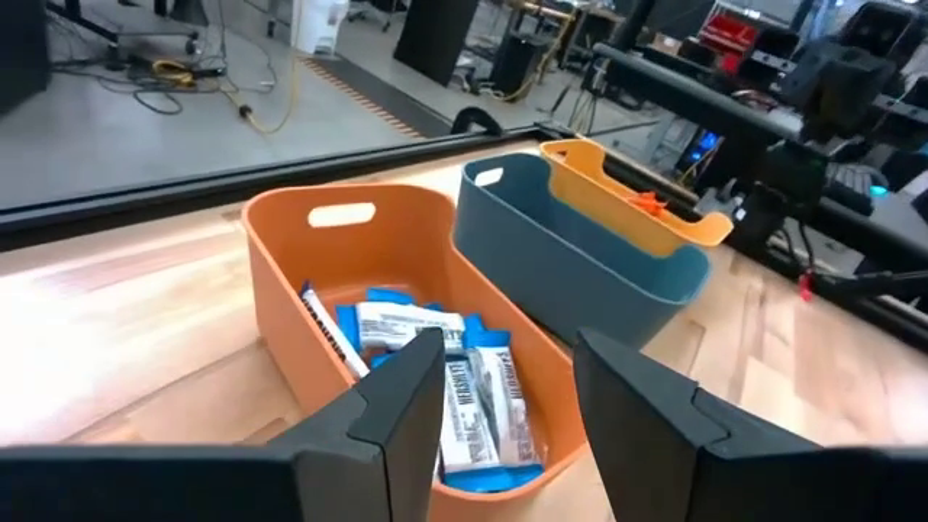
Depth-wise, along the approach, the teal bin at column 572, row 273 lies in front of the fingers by 21.5 centimetres.
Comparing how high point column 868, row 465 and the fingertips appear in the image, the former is lower.
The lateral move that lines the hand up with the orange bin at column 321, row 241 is 10.4 centimetres to the left.
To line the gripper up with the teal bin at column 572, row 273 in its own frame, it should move 6.3 centimetres to the right and 6.4 centimetres down.
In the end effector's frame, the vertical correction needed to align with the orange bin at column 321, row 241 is 3.2 centimetres down.
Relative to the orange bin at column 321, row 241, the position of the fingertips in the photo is lower.
